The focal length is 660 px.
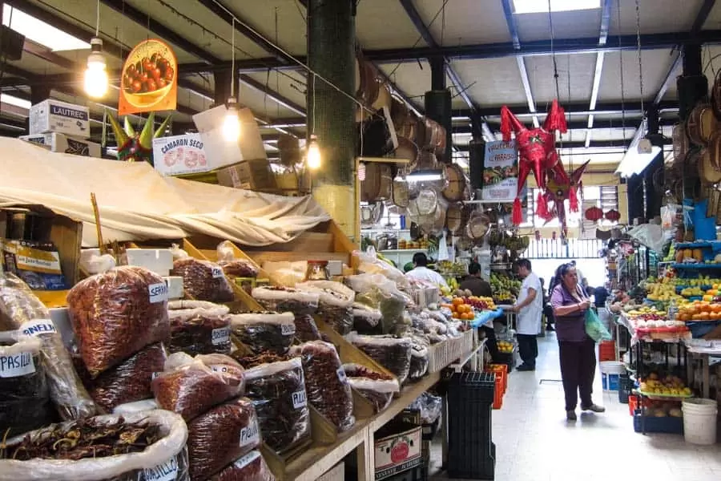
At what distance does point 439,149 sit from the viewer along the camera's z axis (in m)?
9.44

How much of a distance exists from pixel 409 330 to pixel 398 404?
3.25 ft

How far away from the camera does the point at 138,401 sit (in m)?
1.96

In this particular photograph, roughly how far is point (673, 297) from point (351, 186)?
16.7 feet

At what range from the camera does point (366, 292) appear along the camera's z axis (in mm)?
4359

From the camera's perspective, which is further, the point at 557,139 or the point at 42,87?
the point at 557,139

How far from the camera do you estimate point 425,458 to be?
15.6ft

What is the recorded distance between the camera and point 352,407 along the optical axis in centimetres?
297

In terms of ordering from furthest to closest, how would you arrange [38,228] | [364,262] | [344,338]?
[364,262] → [344,338] → [38,228]

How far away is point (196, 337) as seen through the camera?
96.5 inches

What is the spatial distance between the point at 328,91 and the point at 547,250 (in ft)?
64.0

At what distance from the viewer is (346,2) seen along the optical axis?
260 inches

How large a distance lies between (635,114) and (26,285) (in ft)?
48.7

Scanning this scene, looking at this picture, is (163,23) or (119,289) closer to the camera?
(119,289)

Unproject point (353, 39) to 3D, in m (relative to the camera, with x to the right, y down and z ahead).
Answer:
(-0.07, -2.04, 6.74)

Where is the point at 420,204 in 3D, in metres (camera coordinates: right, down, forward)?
(0.91, -0.55, 10.01)

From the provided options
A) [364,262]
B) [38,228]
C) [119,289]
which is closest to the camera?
[119,289]

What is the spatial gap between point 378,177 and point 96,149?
354cm

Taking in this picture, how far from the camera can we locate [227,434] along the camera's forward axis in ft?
6.36

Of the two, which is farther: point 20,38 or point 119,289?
point 20,38

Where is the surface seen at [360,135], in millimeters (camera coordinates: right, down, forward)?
(4, -1065, 6758)

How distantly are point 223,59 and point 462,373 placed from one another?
6.93m

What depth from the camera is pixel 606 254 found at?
20812 millimetres
